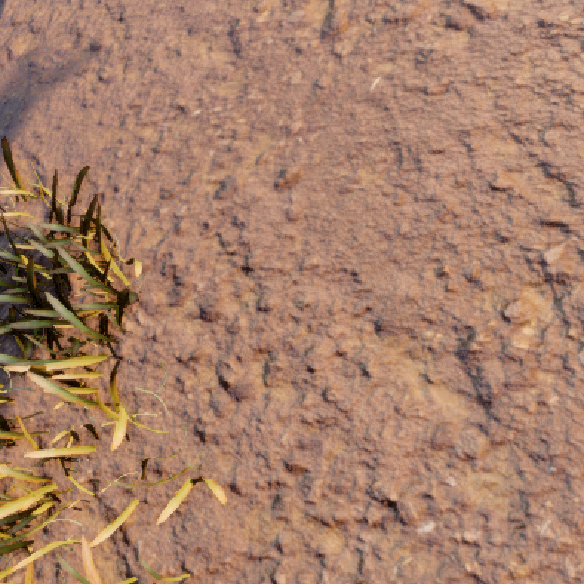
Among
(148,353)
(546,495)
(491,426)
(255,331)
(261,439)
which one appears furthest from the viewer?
(148,353)

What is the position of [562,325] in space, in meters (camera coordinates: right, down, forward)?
(1.90, 0.24, 3.19)

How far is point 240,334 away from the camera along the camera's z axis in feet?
13.7

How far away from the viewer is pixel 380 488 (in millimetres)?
3117

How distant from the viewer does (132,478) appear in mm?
3876

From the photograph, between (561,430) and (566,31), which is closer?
(561,430)

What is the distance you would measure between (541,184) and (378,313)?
1.65 m

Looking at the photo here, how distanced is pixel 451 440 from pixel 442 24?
4.14 meters

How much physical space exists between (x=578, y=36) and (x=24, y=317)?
584 cm

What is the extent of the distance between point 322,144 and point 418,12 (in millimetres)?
1782

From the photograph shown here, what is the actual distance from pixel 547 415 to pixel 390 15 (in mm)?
4447

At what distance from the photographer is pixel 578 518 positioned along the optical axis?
8.59 feet

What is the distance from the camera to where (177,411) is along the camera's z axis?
4.03 m

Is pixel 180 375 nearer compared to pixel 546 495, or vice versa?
pixel 546 495

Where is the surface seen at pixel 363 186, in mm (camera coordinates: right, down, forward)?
(671, -940, 4423)

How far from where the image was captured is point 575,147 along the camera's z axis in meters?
3.80

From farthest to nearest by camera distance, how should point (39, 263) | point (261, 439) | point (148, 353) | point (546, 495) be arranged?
point (39, 263) → point (148, 353) → point (261, 439) → point (546, 495)

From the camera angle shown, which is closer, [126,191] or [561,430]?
[561,430]

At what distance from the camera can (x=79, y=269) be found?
4.41 metres

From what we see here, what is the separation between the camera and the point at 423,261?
151 inches

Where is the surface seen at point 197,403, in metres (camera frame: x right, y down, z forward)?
(-0.78, 0.96, 3.99)

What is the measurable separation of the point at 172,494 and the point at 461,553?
7.24 ft

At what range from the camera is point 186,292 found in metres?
4.63
